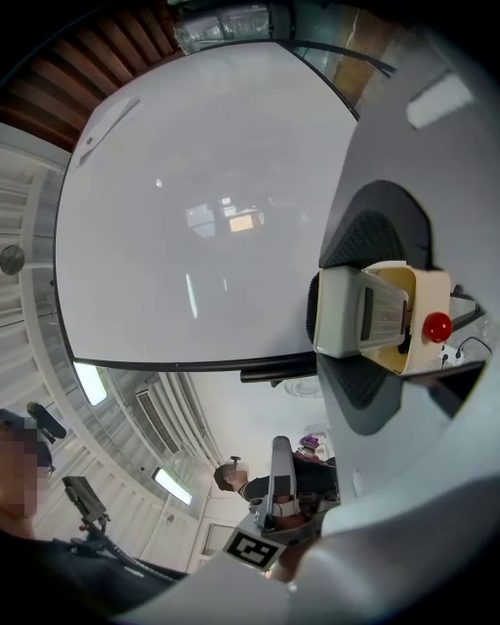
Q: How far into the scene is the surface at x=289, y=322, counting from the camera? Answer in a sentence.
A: Seen from the camera, the surface at x=289, y=322 lies at a depth of 8 inches.
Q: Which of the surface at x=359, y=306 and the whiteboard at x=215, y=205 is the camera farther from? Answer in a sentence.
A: Comparing the surface at x=359, y=306 with the whiteboard at x=215, y=205, the object at greater depth is the whiteboard at x=215, y=205.
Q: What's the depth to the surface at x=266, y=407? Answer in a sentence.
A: In this image, the depth of the surface at x=266, y=407 is roughly 90 inches.
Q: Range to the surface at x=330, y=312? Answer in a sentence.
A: The surface at x=330, y=312 lies at roughly 3 inches from the camera.
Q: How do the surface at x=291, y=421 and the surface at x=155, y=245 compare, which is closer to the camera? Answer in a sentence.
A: From the camera's viewpoint, the closer of the surface at x=291, y=421 and the surface at x=155, y=245 is the surface at x=155, y=245.
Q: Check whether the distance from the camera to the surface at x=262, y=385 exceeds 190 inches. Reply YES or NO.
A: NO.
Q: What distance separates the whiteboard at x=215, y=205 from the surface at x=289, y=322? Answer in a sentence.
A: Going straight from the whiteboard at x=215, y=205 to the surface at x=289, y=322 covers 8 inches.
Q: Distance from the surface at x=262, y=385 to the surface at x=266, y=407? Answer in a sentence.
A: Measured point to point, the surface at x=266, y=407 and the surface at x=262, y=385 are 20 inches apart.
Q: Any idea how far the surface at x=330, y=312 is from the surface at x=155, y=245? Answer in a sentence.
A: The distance separating the surface at x=330, y=312 and the surface at x=155, y=245 is roughly 10 inches.
